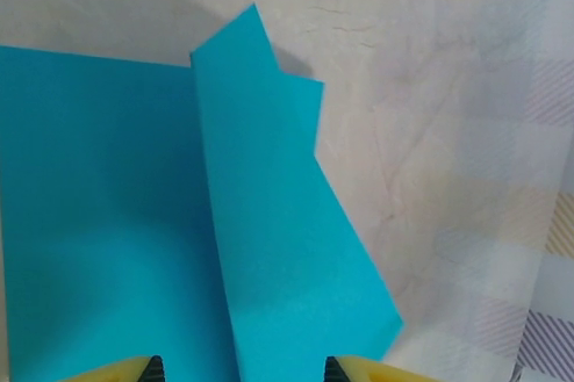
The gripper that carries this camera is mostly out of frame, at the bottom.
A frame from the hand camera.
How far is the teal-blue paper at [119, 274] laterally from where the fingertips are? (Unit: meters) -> left by 0.029 meters
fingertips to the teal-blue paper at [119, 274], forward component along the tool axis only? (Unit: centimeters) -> 2.1 centimeters
